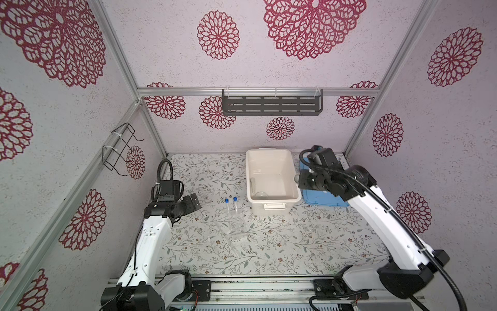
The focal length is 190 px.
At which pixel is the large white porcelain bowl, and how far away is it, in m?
(261, 195), 1.021 m
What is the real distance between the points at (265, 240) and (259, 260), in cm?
8.9
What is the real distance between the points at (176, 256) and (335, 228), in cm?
74.4
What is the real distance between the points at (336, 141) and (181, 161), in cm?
98.6
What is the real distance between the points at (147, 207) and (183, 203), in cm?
16.5
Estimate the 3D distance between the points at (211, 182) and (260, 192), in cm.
28.5
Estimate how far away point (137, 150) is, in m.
0.99
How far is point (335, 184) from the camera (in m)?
0.47
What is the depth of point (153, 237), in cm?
48.1
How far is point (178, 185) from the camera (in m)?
0.66
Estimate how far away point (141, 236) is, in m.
0.48
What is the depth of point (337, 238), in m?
0.89
